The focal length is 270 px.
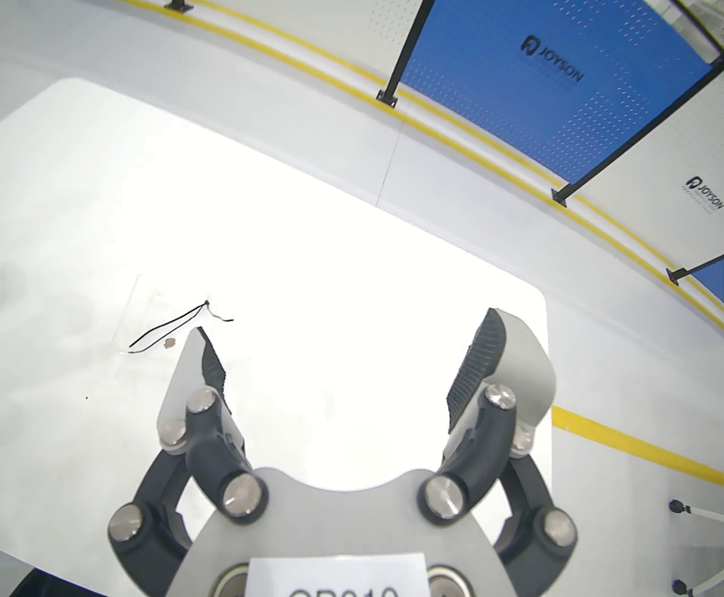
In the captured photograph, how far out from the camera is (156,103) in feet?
4.238

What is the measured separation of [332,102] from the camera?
1.667m

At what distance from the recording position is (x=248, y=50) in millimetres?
1670

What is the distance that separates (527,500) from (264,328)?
331 millimetres

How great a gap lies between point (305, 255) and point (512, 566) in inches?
15.87

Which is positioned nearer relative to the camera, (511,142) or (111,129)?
(111,129)

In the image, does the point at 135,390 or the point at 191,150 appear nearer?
the point at 135,390

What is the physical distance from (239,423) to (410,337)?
254 mm

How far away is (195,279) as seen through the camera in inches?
14.15

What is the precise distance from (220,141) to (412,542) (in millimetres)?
594

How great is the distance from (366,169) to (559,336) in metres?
1.403

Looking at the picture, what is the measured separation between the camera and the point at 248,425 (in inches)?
12.31

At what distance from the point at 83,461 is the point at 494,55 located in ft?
7.441

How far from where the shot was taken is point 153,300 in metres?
0.333

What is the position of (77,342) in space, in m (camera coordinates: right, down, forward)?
(-0.302, 0.043, 0.291)

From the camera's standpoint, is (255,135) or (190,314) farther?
(255,135)

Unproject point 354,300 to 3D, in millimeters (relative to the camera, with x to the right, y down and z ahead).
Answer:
(3, 1, 417)

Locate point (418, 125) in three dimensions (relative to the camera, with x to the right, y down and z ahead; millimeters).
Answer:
(457, -1201, 1800)

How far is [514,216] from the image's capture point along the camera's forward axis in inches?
68.77

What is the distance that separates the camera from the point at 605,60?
4.190 feet

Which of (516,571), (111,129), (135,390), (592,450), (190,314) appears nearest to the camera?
(516,571)

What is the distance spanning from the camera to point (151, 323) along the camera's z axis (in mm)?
322

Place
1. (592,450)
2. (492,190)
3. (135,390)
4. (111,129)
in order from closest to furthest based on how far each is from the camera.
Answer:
(135,390) < (111,129) < (592,450) < (492,190)
